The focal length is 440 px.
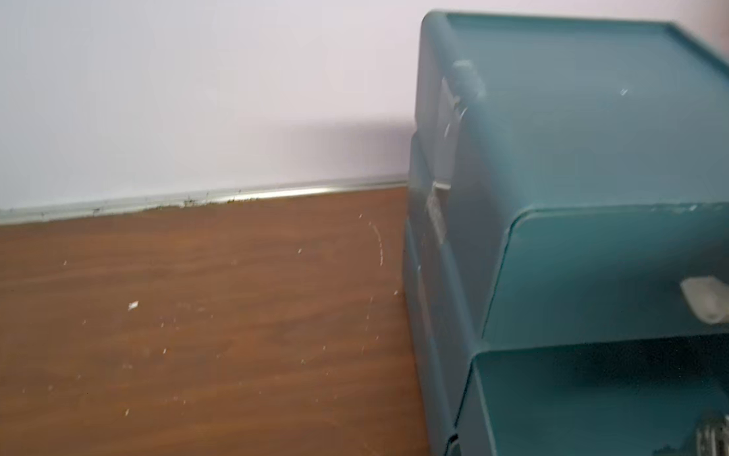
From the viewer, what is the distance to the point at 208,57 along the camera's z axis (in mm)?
479

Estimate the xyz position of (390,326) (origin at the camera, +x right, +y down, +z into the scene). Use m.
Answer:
(0.025, 0.086, 0.398)

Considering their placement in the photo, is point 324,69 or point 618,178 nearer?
point 618,178

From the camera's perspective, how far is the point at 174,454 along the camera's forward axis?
12.37 inches

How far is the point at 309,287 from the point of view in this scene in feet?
1.425

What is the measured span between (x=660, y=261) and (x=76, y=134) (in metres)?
0.538

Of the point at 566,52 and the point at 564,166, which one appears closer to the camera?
the point at 564,166

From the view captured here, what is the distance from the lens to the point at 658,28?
305mm

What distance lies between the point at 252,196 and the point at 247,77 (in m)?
0.122

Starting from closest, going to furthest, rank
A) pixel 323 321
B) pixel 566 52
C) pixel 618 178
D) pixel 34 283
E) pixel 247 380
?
pixel 618 178
pixel 566 52
pixel 247 380
pixel 323 321
pixel 34 283

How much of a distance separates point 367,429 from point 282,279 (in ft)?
0.562

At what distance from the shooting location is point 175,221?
508 millimetres

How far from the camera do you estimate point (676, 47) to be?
287 mm

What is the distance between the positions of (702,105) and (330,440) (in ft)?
1.004

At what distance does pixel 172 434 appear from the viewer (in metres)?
0.326

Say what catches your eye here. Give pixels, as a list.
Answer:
- open teal drawer [526, 394]

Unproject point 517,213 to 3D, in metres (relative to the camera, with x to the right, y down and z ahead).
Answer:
(0.055, -0.004, 0.156)

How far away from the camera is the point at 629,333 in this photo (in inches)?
7.69
